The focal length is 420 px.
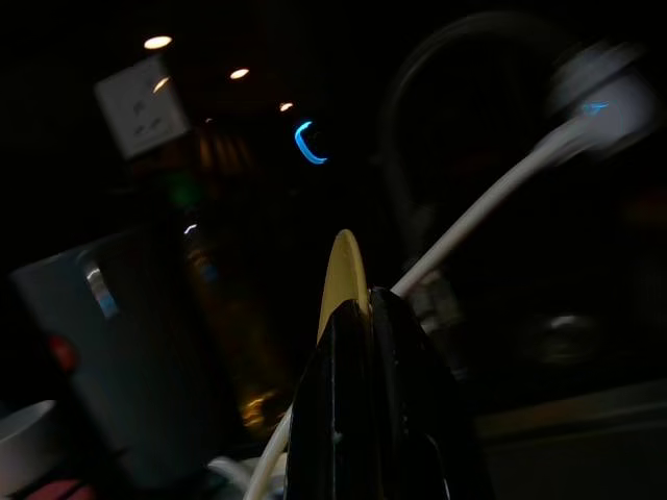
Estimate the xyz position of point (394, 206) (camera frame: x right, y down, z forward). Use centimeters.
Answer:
(5.8, -3.6, 40.2)

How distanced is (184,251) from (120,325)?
0.346 ft

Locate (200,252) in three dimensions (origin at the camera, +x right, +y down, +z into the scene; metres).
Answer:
(-0.145, 0.008, 0.459)

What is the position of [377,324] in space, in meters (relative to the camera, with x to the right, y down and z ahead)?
(0.009, 0.017, 0.088)

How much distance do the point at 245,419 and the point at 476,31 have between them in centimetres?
44.3

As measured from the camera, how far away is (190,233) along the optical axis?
1.496 feet

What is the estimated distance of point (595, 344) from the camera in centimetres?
38.5

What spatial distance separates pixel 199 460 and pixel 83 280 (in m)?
0.207

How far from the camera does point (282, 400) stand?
0.453 metres

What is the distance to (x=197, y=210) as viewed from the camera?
1.508ft

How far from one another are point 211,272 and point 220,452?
0.610 ft

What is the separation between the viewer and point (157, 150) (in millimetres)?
466

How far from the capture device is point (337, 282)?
0.209 meters

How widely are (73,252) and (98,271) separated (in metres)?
0.026

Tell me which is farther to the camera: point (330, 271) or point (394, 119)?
point (394, 119)

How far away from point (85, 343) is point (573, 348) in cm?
44.8

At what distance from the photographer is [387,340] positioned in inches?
3.18

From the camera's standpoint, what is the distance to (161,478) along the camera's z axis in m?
0.406

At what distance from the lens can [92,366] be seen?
386 mm

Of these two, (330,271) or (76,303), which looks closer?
(330,271)
